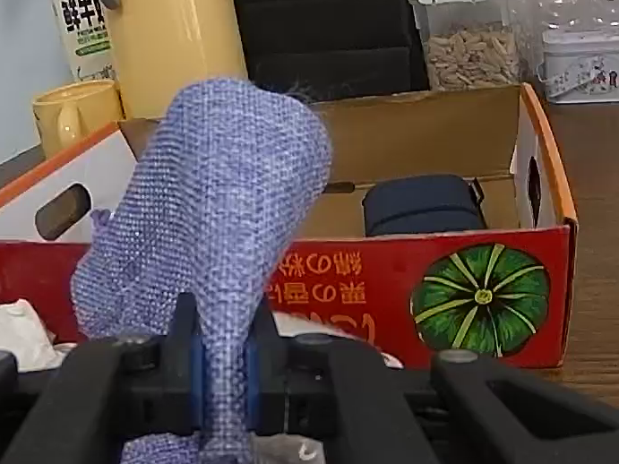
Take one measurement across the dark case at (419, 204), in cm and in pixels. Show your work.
Actual size ≈ 7.2 cm
Opposite edges: (363, 208), (482, 201)
Apparent size = sqrt((482 - 363)^2 + (208 - 201)^2) = 119 px
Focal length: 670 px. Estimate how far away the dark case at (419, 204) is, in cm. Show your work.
Distance from the camera = focal length * actual size / apparent size = 670 * 7.2 / 119 = 40.5 cm
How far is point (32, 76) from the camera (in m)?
1.113
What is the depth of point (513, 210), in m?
0.405
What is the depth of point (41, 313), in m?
0.341
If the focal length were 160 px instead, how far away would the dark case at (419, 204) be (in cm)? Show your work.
Distance from the camera = focal length * actual size / apparent size = 160 * 7.2 / 119 = 9.7 cm
